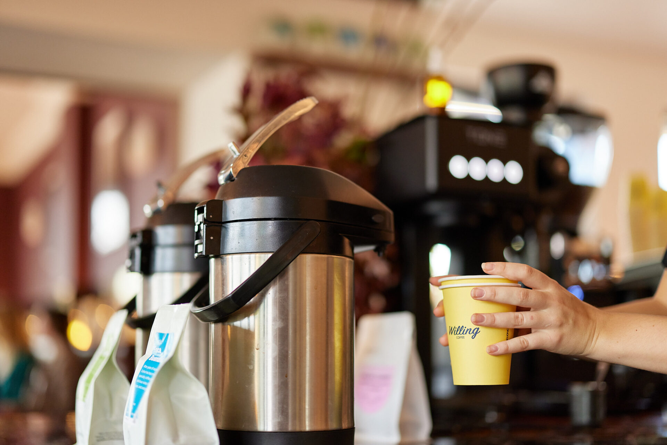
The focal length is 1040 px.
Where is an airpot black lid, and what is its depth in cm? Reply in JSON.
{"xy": [294, 205], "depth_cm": 109.7}
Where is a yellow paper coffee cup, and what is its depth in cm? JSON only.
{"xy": [473, 335], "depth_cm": 107.2}
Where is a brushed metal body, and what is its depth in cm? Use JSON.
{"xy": [285, 347], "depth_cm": 108.0}
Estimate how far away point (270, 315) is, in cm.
108.1
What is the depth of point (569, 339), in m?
1.099
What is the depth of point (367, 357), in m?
1.488
